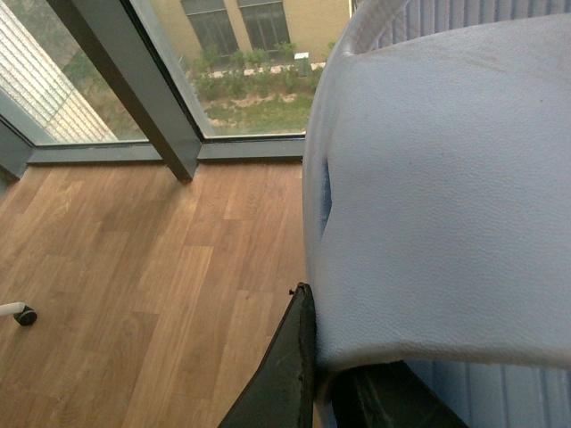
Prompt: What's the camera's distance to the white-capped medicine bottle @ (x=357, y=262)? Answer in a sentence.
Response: I can't see the white-capped medicine bottle here.

